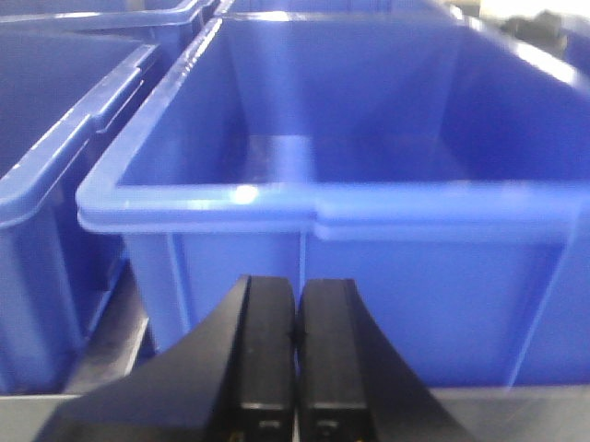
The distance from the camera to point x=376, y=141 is 662 millimeters.
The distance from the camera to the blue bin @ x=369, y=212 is 222 millimeters.
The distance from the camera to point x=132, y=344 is 342 millimeters.
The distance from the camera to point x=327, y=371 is 81 millimeters.
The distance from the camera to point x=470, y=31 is 584 millimeters.
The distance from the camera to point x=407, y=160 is 610 millimeters.
